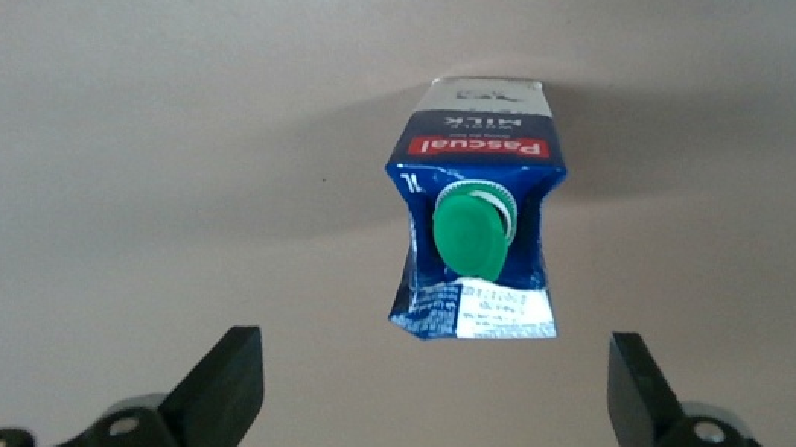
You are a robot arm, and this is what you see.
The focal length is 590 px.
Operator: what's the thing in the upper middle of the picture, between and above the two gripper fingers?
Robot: a carton of milk
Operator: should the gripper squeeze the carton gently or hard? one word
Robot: gently
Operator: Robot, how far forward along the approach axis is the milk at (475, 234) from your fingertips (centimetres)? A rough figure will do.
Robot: 5 centimetres
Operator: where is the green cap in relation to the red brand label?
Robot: the green cap is on the same carton, just below the red label in the picture.
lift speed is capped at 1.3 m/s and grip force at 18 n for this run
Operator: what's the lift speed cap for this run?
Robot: 1.3 m/s
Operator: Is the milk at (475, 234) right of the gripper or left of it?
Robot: Right
